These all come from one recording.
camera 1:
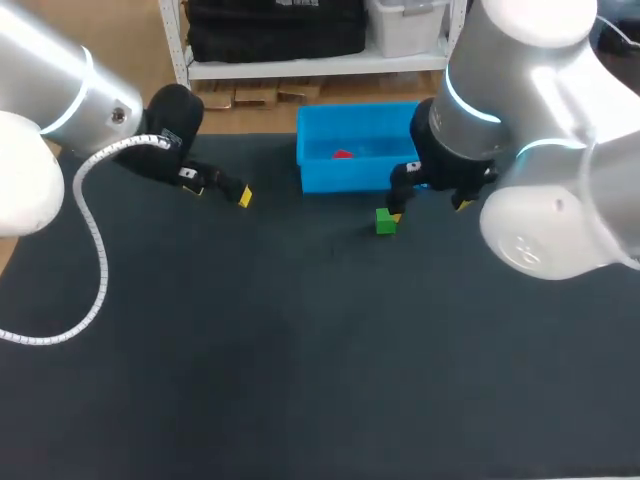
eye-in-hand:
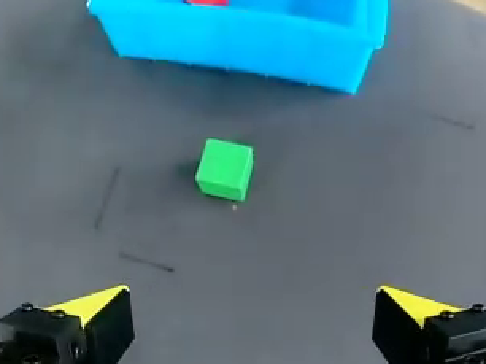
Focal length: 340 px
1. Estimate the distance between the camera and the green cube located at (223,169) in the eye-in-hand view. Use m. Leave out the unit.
0.213
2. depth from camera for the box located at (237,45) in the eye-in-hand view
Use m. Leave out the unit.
0.237
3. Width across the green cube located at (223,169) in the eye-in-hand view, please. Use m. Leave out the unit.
0.035
